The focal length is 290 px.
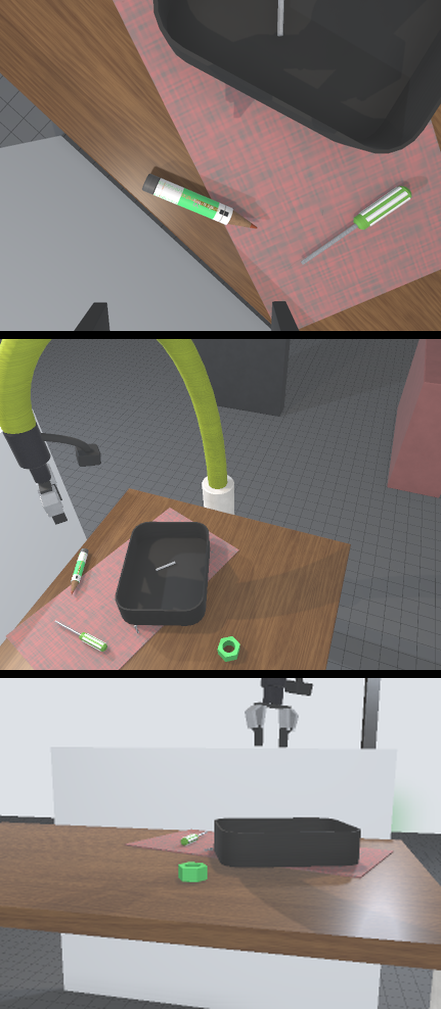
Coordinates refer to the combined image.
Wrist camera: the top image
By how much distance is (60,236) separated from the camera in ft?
1.876

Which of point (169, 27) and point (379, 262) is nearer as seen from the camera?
point (169, 27)

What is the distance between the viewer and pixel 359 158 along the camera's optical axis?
307 mm

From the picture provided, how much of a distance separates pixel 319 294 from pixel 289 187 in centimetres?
13.3

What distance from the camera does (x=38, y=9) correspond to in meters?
0.267

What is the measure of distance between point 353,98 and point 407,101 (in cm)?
4.7

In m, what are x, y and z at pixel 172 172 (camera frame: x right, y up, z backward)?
(-0.049, -0.007, -0.303)

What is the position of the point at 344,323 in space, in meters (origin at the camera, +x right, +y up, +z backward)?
(0.147, -0.188, -0.350)

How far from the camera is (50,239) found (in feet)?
1.790

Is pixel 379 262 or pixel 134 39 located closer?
pixel 134 39

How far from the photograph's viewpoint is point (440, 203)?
0.322 m

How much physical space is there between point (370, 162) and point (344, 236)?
8.1 cm

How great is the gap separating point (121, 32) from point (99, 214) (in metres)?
0.569

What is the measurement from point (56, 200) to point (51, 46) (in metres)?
0.467

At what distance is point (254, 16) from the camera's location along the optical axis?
27.2 centimetres

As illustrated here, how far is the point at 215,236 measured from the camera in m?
0.320

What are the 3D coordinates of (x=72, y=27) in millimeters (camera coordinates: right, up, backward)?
(-138, 127, -271)

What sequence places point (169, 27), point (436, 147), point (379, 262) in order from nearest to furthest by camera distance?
point (169, 27) < point (436, 147) < point (379, 262)

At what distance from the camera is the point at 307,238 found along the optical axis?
32.2 centimetres

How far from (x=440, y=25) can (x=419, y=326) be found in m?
0.336

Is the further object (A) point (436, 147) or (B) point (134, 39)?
(A) point (436, 147)

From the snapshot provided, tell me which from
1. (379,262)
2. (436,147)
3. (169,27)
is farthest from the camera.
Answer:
(379,262)

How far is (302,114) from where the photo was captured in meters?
0.238
